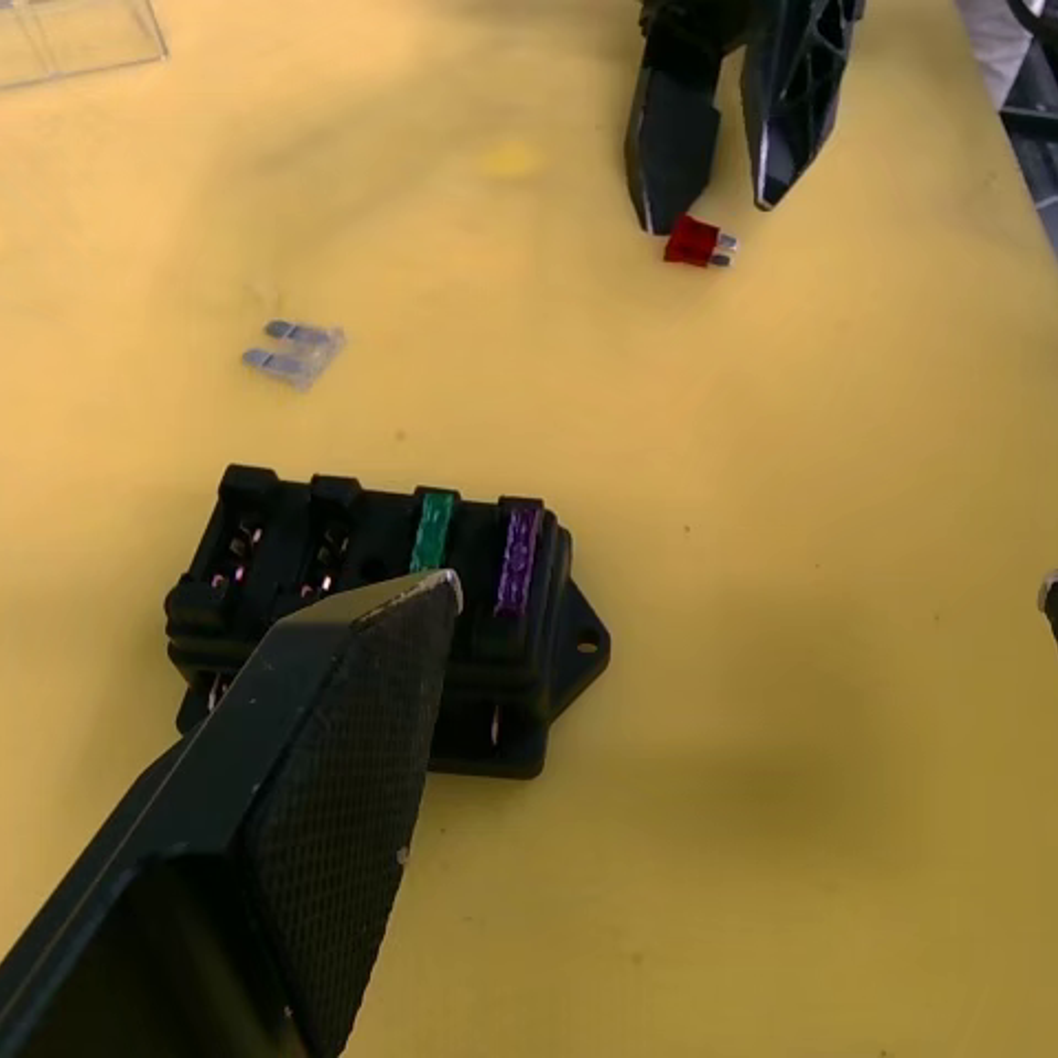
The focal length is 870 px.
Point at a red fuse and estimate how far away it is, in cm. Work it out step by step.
Position in the image: (697, 243)
Edges: (671, 235), (731, 258)
Apparent size = √((731 − 671)² + (258 − 235)²) = 64 px
Real size ≈ 1.8 cm
Depth = focal length × real size / apparent size = 870 × 1.8 / 64 = 24.5 cm
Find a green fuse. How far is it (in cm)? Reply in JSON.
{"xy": [428, 552], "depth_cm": 14.8}
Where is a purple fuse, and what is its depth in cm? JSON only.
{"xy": [521, 541], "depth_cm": 14.7}
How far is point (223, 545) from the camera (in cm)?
15.1
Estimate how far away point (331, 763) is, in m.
0.068
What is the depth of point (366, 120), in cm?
26.0
